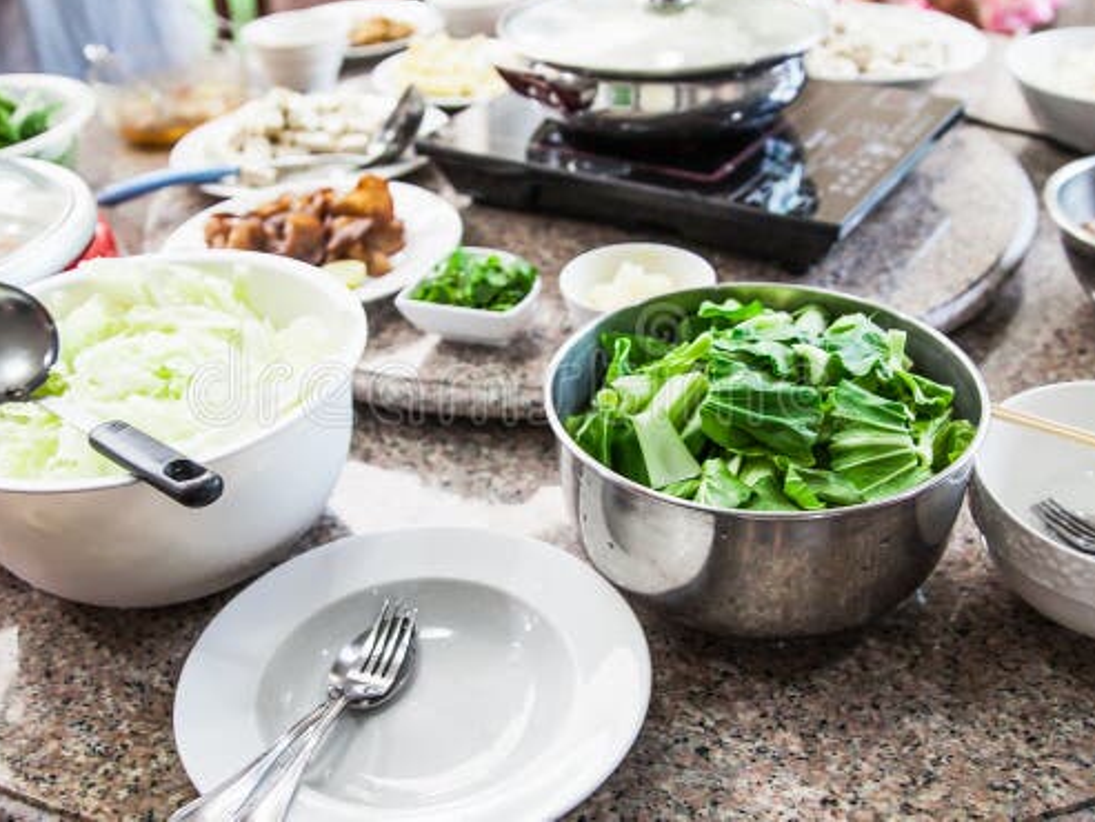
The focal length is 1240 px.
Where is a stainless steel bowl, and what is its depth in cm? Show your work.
Position in the image: (754, 543)
Opposite edges: (563, 476), (953, 525)
Size in pixels = sqrt((953 - 563)^2 + (525 - 476)^2) = 393 px
Real size: about 19.9 cm
Distance from the camera = focal length * real size / size in pixels = 1240 * 19.9 / 393 = 62.8 cm
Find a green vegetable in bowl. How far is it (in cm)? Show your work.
Position in the image: (771, 412)
Opposite edges: (567, 420), (971, 425)
Size in pixels = sqrt((971 - 567)^2 + (425 - 420)^2) = 404 px
Real size: about 21.5 cm
Distance from the camera = focal length * real size / size in pixels = 1240 * 21.5 / 404 = 66.0 cm
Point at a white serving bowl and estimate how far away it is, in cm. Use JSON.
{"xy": [125, 509], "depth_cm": 61.5}
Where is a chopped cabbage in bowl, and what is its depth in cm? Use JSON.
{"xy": [147, 372], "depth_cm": 71.9}
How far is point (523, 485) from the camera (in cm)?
80.9
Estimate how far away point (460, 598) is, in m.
0.683
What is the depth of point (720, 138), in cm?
101.7
